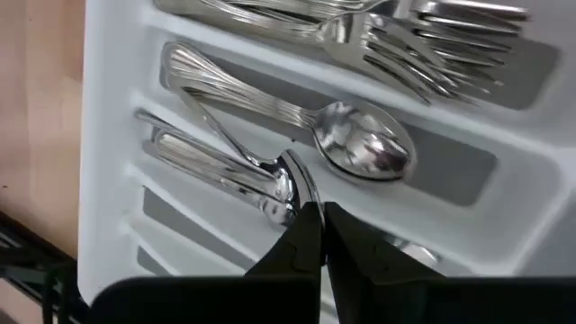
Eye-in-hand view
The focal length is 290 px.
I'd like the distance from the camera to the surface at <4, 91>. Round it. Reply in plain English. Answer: It's roughly 30 cm from the lens.
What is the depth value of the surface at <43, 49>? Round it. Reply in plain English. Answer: 26 cm, roughly.
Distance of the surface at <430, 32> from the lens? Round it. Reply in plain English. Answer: The camera is 14 cm from the surface at <430, 32>.
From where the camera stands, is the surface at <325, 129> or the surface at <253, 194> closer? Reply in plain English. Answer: That would be the surface at <325, 129>.
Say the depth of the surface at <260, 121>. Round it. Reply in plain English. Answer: The surface at <260, 121> sits about 19 cm away.
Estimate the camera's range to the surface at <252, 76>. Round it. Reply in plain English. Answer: The surface at <252, 76> sits about 19 cm away.
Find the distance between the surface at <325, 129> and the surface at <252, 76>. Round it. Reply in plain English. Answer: Approximately 6 cm.
